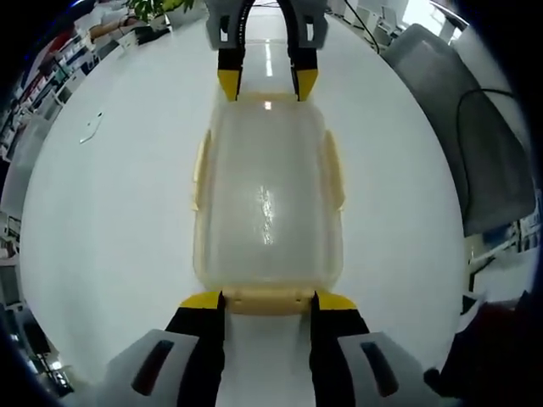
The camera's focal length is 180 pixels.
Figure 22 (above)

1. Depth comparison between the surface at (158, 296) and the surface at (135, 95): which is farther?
the surface at (135, 95)
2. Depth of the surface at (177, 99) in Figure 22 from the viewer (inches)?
7.0 inches
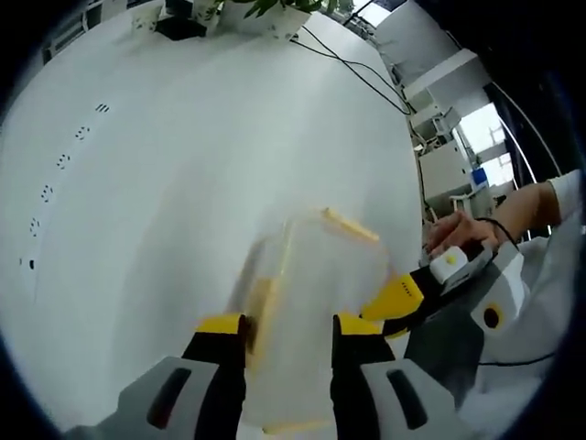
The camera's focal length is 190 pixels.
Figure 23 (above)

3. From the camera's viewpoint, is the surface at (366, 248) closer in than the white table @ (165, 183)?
nope
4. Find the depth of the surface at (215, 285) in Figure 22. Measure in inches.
4.6 inches
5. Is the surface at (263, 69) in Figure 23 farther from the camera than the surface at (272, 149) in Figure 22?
yep
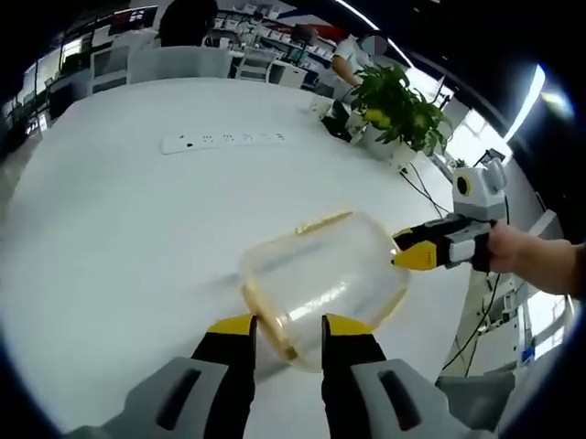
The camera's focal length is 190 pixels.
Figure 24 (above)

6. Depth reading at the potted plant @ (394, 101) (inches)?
15.9 inches
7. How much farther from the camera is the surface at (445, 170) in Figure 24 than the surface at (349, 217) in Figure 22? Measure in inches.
88.3 inches
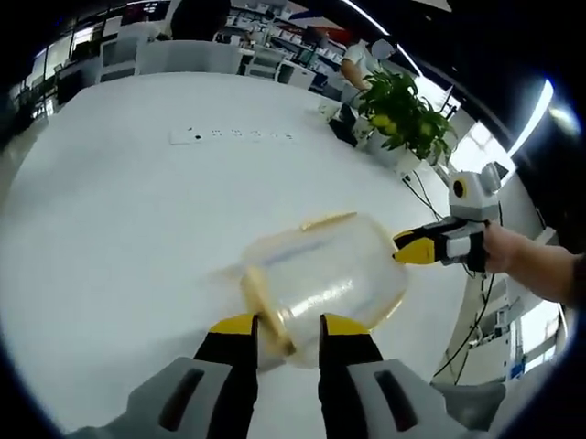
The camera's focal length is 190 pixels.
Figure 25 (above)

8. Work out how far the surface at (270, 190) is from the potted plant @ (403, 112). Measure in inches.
18.7 inches
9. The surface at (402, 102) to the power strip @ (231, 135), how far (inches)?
19.0 inches
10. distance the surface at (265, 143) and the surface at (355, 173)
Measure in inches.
9.1 inches
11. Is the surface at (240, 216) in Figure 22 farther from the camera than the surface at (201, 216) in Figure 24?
nope
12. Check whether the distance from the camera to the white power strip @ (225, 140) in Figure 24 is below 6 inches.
nope
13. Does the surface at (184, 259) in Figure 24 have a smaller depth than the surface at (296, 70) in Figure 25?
yep
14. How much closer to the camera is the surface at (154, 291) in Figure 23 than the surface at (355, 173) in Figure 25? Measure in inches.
12.3 inches
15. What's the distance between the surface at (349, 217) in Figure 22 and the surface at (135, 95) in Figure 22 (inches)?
13.9 inches
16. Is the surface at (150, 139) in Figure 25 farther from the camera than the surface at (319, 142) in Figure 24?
nope
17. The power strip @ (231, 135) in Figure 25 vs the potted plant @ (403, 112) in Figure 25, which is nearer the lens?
the power strip
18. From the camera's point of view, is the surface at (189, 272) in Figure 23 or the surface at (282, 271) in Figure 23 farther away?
the surface at (282, 271) in Figure 23
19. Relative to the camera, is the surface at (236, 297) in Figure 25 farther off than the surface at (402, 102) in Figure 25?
nope
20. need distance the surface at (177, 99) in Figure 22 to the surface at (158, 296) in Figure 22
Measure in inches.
8.8 inches
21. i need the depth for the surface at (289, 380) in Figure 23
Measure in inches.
6.6 inches
